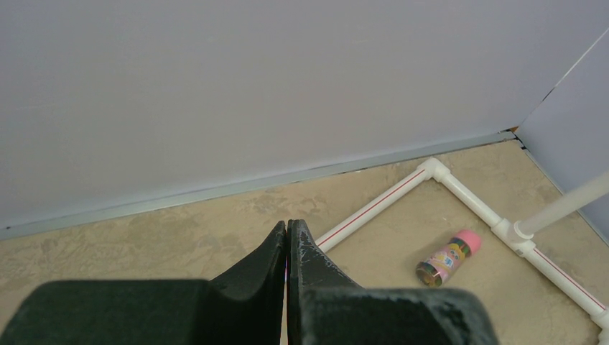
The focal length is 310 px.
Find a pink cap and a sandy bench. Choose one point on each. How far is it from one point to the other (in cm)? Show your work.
Pink cap: at (469, 241), depth ≈ 50.8 cm
Sandy bench: at (179, 237), depth ≈ 50.3 cm
Gap across the image ≈ 47.7 cm
Depth gap = 50.8 - 50.3 = 0.5 cm
Straight-line distance = √(gap across the image² + depth gap²) = √(47.7² + 0.5²) = 47.7 cm
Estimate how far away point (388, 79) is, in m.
0.495
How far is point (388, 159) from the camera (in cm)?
64.7
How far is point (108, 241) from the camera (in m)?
0.487
